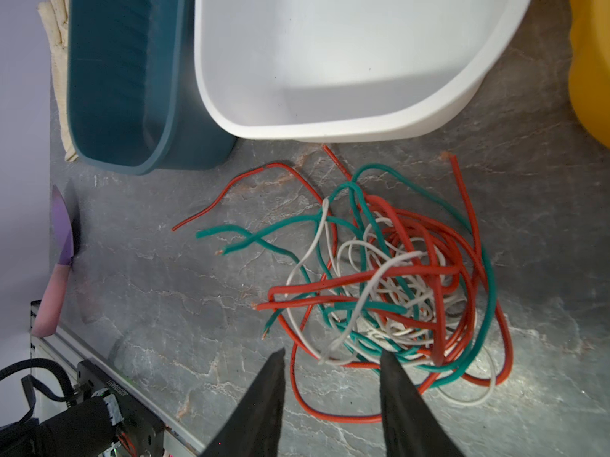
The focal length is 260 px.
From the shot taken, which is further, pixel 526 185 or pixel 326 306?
pixel 326 306

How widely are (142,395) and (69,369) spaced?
20.8 cm

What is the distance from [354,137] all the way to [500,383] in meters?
0.148

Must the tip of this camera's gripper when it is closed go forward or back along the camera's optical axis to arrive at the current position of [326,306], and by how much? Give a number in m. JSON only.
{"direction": "forward", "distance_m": 0.093}

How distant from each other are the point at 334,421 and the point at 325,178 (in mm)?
166

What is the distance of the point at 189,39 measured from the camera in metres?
0.164

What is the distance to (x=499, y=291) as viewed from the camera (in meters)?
0.131

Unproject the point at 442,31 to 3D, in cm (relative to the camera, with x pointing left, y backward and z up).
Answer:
(-7.9, -13.5, 10.5)

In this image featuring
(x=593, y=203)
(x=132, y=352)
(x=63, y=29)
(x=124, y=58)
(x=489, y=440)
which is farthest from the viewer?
(x=63, y=29)

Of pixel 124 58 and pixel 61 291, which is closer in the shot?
pixel 124 58

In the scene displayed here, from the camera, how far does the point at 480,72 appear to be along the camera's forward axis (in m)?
0.078

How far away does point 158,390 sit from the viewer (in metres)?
0.324

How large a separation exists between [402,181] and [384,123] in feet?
0.217

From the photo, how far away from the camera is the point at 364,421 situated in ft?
0.572

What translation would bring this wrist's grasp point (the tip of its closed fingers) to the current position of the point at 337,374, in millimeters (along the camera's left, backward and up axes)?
(-16, -94, -53)

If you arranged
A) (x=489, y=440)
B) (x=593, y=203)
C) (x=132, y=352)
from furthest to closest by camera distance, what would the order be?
(x=132, y=352) → (x=489, y=440) → (x=593, y=203)

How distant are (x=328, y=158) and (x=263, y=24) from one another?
101 mm

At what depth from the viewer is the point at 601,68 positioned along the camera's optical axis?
65 mm

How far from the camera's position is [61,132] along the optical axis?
1.466 ft

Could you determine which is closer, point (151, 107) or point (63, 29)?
point (151, 107)

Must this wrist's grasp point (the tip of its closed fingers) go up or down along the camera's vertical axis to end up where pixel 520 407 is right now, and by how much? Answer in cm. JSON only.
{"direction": "down", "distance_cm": 4.3}

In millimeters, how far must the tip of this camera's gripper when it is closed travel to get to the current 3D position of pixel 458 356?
79

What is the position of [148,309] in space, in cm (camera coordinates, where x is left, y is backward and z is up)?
(18.2, -32.8, -8.8)

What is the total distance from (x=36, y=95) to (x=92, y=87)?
32.1 centimetres

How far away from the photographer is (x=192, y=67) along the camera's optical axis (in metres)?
0.170

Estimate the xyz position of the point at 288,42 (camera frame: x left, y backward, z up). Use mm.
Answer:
(12, -192, 132)

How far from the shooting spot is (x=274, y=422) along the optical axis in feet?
0.288
